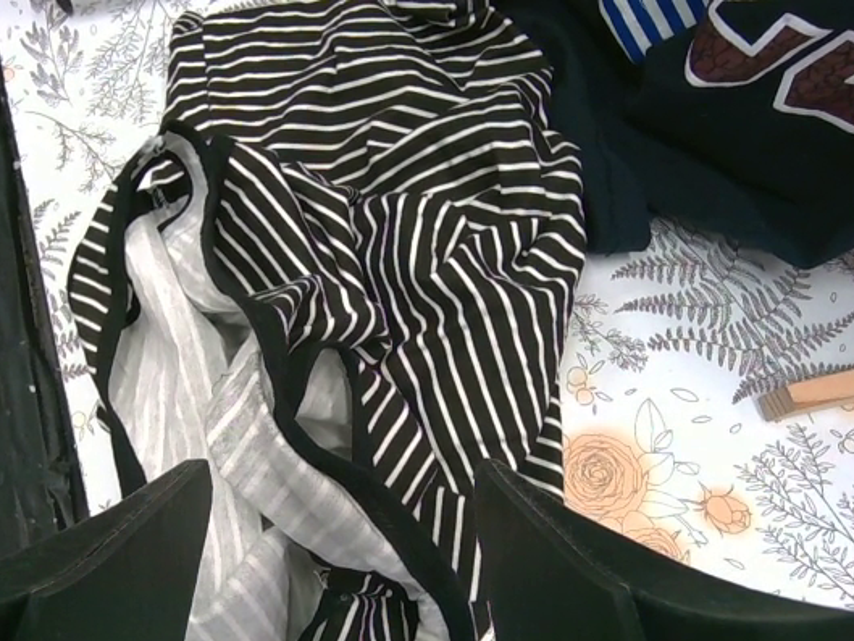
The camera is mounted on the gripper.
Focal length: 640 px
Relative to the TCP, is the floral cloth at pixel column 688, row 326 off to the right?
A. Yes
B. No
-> A
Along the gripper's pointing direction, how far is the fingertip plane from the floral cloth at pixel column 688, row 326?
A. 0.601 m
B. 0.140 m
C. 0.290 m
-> B
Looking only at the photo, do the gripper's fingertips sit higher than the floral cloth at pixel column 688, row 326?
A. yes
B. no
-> B
